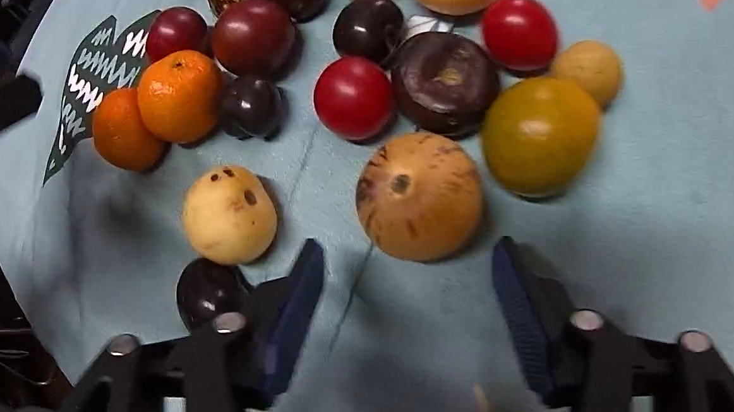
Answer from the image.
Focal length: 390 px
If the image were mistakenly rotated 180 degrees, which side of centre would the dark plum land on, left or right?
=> right
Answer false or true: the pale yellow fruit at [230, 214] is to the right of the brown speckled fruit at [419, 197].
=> false
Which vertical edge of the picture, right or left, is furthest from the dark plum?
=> right
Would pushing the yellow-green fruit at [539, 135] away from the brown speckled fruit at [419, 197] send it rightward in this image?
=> yes
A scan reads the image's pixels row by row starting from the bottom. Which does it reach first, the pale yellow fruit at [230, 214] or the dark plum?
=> the dark plum
